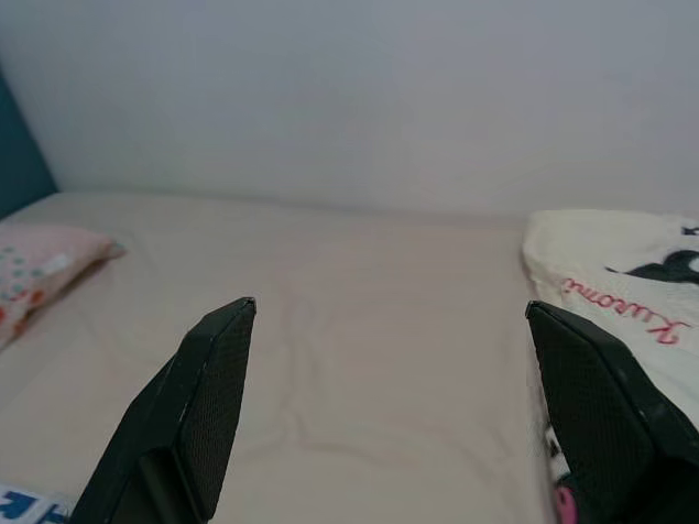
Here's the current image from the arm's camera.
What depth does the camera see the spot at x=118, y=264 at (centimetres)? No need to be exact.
84
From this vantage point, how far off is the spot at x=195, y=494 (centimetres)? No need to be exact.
7
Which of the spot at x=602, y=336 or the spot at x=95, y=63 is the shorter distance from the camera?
spot at x=602, y=336
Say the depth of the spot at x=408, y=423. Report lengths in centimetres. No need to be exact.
51
